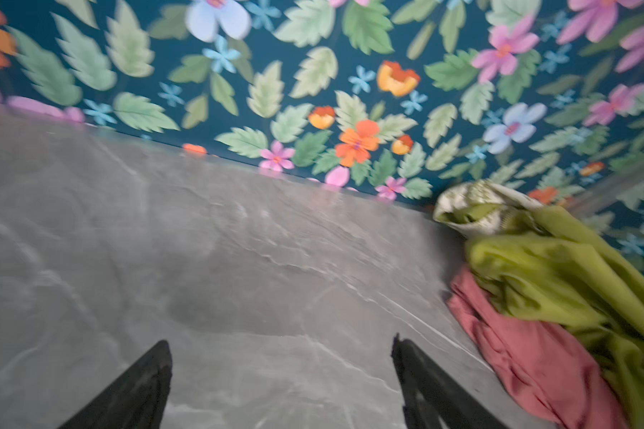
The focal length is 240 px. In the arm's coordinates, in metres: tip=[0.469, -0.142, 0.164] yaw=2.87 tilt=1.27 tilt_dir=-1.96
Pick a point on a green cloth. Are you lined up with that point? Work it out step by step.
Green cloth: pixel (552, 273)
Going straight down, the gripper lands at: (221, 415)
Gap right in the picture ~ 0.414 m
Gap up in the picture ~ 0.146 m
Picture right, in the arm's axes = (cos(yaw), sin(yaw)) = (cos(2.87), sin(2.87)) = (-0.963, 0.268)
Picture up, in the arm's axes = (-sin(yaw), cos(yaw)) = (-0.268, -0.963)
Move = gap right * picture right + gap up * picture up = 0.414 * (-0.963, 0.268) + 0.146 * (-0.268, -0.963) = (-0.438, -0.030) m
Goal = tip + move = (0.469, -0.142) + (-0.438, -0.030) = (0.031, -0.172) m
Distance to move = sqrt((-0.438)**2 + (-0.030)**2) = 0.439 m
Lined up (within 0.02 m)? 0.439 >= 0.02, so no
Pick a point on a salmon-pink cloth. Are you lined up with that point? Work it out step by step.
Salmon-pink cloth: pixel (545, 367)
Going straight down, the gripper lands at: (221, 415)
Gap right in the picture ~ 0.389 m
Gap up in the picture ~ 0.051 m
Picture right, in the arm's axes = (cos(yaw), sin(yaw)) = (cos(2.87), sin(2.87)) = (-0.963, 0.268)
Picture up, in the arm's axes = (-sin(yaw), cos(yaw)) = (-0.268, -0.963)
Move = gap right * picture right + gap up * picture up = 0.389 * (-0.963, 0.268) + 0.051 * (-0.268, -0.963) = (-0.388, 0.055) m
Goal = tip + move = (0.469, -0.142) + (-0.388, 0.055) = (0.081, -0.087) m
Distance to move = sqrt((-0.388)**2 + 0.055**2) = 0.392 m
Lined up (within 0.02 m)? 0.392 >= 0.02, so no
